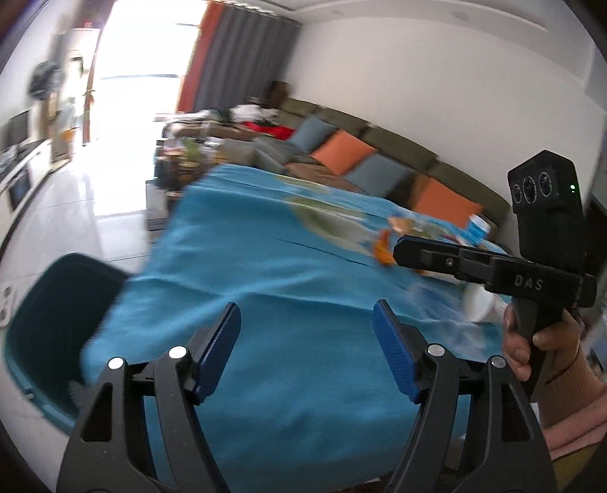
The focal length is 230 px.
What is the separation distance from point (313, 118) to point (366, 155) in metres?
0.83

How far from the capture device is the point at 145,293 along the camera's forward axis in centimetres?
14.7

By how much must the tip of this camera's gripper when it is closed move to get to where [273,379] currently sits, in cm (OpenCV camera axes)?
(-2.1, 5.2, -0.2)

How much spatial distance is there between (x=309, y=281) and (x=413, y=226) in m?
0.26

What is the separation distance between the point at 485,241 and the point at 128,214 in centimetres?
198.1

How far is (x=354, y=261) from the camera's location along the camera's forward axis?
0.28m

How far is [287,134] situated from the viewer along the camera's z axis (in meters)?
2.35

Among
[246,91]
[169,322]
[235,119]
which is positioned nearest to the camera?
[169,322]

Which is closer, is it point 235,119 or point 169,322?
point 169,322

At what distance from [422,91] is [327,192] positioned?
1981 millimetres

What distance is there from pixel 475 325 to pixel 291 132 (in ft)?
8.37

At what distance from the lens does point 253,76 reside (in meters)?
2.86

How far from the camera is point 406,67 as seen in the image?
1634 millimetres

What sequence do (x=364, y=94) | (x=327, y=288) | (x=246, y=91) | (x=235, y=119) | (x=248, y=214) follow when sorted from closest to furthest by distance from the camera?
1. (x=327, y=288)
2. (x=248, y=214)
3. (x=364, y=94)
4. (x=235, y=119)
5. (x=246, y=91)

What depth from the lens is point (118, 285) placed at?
200 mm

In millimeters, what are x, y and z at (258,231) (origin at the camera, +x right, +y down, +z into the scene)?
(-55, -13, 261)

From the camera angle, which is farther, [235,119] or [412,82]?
[235,119]

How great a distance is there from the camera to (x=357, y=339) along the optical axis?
0.583ft

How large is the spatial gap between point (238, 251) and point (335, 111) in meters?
2.46

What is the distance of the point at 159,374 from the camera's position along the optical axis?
0.181 feet

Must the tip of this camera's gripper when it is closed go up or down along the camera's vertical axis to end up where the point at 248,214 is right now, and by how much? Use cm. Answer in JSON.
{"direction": "up", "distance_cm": 7.0}

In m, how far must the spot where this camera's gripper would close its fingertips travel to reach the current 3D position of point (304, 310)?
0.06

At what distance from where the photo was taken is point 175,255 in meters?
0.19

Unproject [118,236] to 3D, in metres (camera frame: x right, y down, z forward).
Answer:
(-1.161, -0.041, 1.081)

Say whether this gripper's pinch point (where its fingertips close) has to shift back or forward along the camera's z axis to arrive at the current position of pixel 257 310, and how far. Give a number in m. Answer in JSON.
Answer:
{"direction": "forward", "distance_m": 0.037}

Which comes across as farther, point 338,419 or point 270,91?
point 270,91

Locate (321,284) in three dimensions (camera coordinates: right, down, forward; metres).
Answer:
(0.014, 0.039, 0.219)
